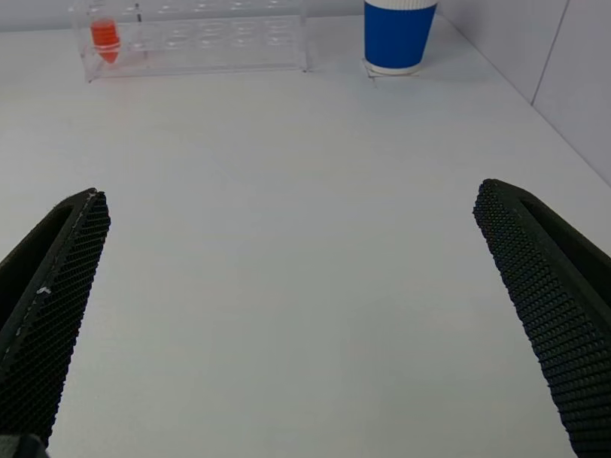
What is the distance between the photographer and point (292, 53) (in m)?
0.53

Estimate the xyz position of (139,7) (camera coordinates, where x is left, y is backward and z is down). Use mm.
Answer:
(223, -631, -298)

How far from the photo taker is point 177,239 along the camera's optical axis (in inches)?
12.46

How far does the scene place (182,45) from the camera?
52.4 cm

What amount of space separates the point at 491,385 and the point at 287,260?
129mm

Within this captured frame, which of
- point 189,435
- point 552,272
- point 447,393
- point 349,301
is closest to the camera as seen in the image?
point 552,272

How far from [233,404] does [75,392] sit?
0.08 meters

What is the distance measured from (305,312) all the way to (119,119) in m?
0.28

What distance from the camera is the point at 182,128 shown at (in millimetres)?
426

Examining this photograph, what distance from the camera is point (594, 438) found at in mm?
85

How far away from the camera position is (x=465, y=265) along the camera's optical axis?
0.31 meters

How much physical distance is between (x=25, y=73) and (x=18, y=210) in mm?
263

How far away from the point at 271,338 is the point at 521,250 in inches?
6.84

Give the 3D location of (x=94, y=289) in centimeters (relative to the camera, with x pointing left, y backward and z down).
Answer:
(12.6, -28.1, 3.6)

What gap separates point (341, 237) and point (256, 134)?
0.479 feet

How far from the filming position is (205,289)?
0.936 feet

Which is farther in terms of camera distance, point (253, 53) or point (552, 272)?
point (253, 53)

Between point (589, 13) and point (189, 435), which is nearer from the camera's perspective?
point (189, 435)

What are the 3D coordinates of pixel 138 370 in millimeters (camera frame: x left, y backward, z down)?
(85, -242, 72)

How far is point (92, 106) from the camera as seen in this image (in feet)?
1.50

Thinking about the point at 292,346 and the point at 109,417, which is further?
the point at 292,346

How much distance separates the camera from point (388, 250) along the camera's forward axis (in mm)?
316

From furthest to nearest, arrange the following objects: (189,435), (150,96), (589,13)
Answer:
(150,96) > (589,13) > (189,435)
